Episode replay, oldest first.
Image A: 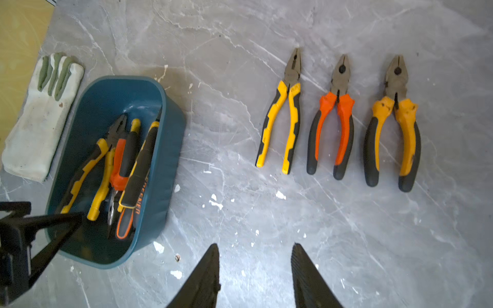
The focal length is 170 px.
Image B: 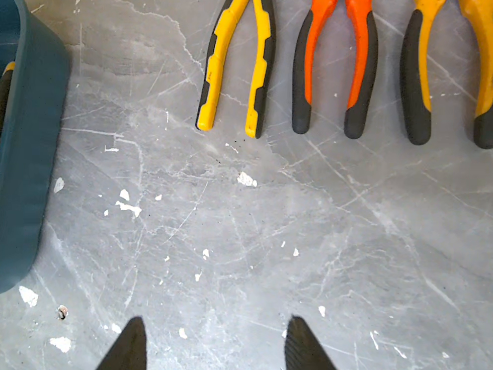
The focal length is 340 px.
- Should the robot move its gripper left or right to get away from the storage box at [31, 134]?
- right
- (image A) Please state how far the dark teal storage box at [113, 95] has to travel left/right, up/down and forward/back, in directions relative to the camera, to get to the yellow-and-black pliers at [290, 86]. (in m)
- 0.289 metres right, 0.000 metres up, 0.034 metres back
